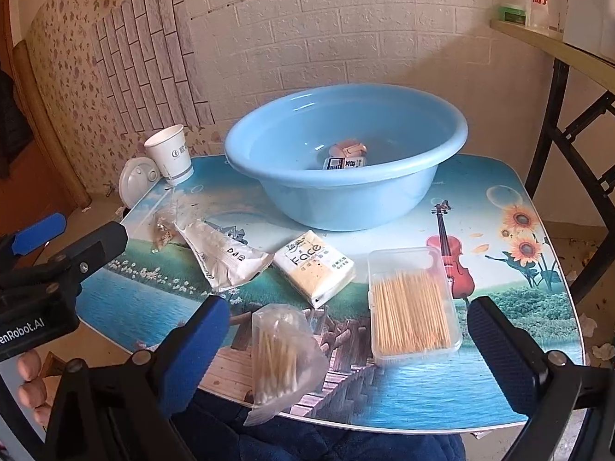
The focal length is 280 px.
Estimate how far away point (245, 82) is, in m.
0.766
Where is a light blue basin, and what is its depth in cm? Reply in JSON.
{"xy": [347, 197], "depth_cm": 22.8}
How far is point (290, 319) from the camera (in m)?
0.192
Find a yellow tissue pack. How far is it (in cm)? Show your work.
Location: (315, 265)
Endpoints: (293, 285), (334, 247)
Size in the image = sqrt((334 - 293)**2 + (285 - 247)**2) = 56 px
True size ~ 4.7 cm
Distance = focal length * true size / size in the image = 280 * 4.7 / 56 = 23.5 cm
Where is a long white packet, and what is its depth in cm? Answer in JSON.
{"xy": [224, 252], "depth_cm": 22.3}
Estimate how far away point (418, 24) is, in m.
0.569
